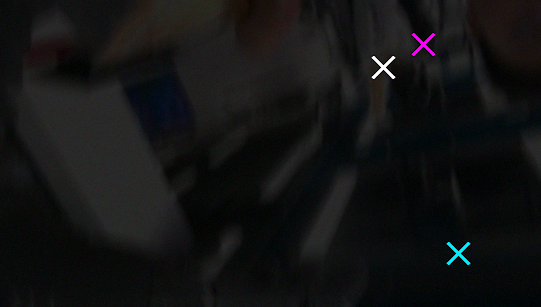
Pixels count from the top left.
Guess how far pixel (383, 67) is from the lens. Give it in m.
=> 2.00 metres.
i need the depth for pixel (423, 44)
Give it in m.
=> 1.90 metres.
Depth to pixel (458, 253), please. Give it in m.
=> 2.24 metres.
